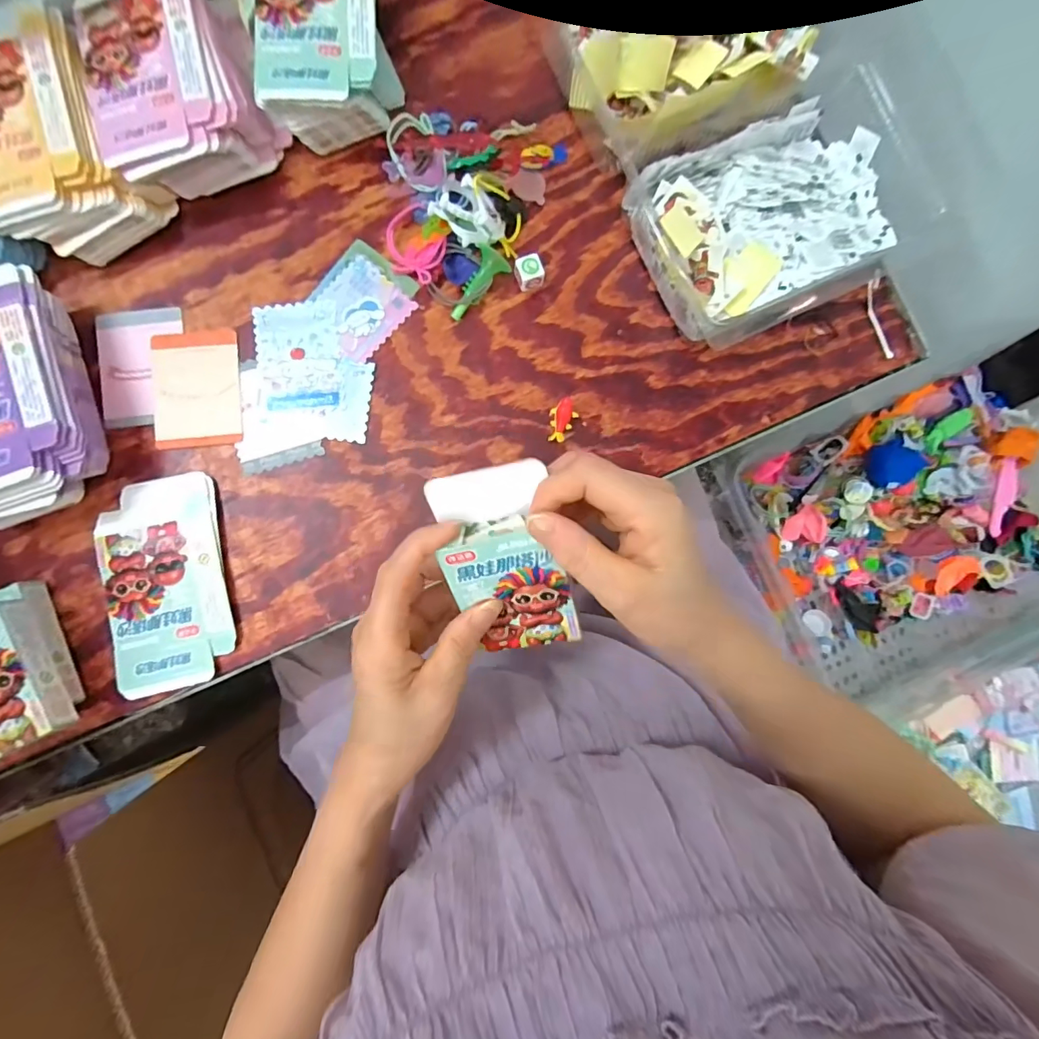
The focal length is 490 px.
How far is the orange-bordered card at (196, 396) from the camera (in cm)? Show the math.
Endpoints: (196, 331), (196, 447)
True size ≈ 8.8 cm
Apparent size = 447 - 331 = 116 px
Depth = focal length × true size / apparent size = 490 × 8.8 / 116 = 37.2 cm
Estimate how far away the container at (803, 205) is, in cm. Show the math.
Endpoints: (651, 276), (915, 148)
True size ≈ 23.1 cm
Apparent size = √((915 - 651)² + (276 - 148)²) = 293 px
Depth = focal length × true size / apparent size = 490 × 23.1 / 293 = 38.6 cm
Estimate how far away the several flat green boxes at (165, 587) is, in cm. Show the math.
Endpoints: (147, 481), (181, 689)
True size ≈ 15.5 cm
Apparent size = √((181 - 147)² + (689 - 481)²) = 211 px
Depth = focal length × true size / apparent size = 490 × 15.5 / 211 = 36.0 cm
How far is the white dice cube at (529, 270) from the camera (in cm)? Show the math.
Endpoints: (524, 255), (534, 289)
True size ≈ 2.8 cm
Apparent size = √((534 - 524)² + (289 - 255)²) = 35 px
Depth = focal length × true size / apparent size = 490 × 2.8 / 35 = 39.2 cm
